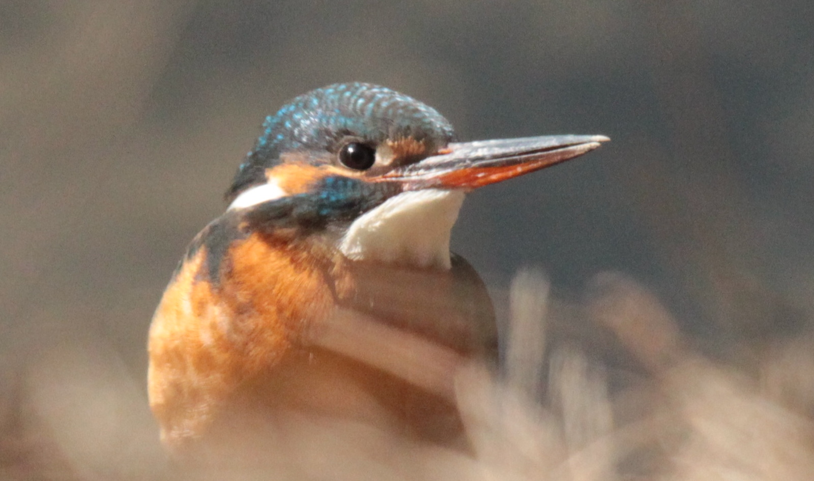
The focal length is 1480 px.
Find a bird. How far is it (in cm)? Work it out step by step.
Pixel: (336, 274)
Edge pixels: (170, 450), (522, 138)
Size in the image = sqrt((522 - 170)^2 + (450 - 138)^2) = 470 px
True size ≈ 9.5 cm
Depth = focal length * true size / size in the image = 1480 * 9.5 / 470 = 29.9 cm
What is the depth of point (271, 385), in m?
0.29
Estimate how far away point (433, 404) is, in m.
0.30
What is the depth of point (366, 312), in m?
0.29
